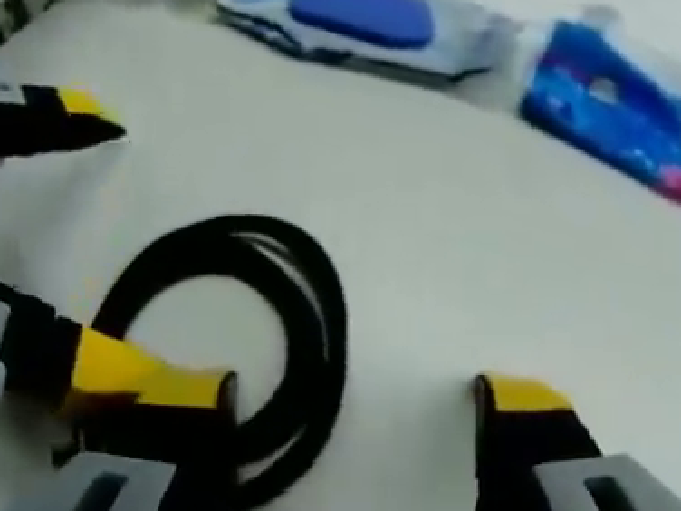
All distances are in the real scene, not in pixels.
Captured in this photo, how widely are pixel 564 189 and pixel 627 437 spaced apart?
122 millimetres

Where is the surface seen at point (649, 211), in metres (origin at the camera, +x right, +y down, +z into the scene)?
(0.167, -0.018, 0.158)

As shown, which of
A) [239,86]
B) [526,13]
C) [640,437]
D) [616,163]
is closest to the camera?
[640,437]

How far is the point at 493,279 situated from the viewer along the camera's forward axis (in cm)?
14.6

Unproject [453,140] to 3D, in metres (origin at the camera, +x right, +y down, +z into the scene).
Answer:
(0.057, -0.057, 0.181)

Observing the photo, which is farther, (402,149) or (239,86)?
(239,86)

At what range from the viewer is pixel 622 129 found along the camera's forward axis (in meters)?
0.171

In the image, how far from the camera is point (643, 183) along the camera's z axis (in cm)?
16.7

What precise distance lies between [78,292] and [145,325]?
1.64 inches

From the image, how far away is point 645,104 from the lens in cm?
17.0

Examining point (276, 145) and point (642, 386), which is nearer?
point (642, 386)

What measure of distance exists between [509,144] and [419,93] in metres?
0.058

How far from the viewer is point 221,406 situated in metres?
0.088

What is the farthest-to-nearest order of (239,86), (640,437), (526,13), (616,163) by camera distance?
(526,13), (239,86), (616,163), (640,437)

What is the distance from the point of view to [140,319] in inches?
5.51

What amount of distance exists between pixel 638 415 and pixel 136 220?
237 millimetres

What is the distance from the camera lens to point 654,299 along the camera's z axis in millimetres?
136

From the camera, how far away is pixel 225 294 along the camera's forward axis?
0.478ft

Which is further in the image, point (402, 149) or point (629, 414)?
point (402, 149)

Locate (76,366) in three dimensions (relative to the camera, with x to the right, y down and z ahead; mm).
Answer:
(-73, 33, 86)

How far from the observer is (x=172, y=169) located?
0.577 ft

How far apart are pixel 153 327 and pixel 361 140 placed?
12.8cm

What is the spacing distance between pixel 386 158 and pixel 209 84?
0.397 feet
